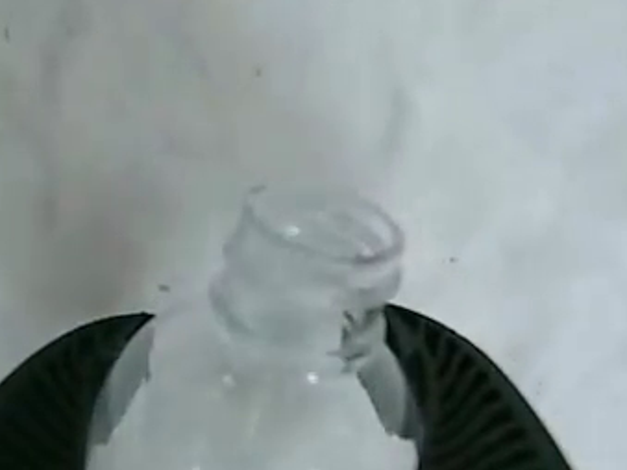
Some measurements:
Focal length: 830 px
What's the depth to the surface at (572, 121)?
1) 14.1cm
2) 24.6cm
1

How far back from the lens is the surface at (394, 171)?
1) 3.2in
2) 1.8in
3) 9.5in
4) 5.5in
4

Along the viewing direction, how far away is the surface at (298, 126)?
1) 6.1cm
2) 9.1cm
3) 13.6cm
3

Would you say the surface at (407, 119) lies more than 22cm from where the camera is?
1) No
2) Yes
1

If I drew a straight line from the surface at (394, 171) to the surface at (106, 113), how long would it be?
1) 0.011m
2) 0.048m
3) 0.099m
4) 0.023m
2

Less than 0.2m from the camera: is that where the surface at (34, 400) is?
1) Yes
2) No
1

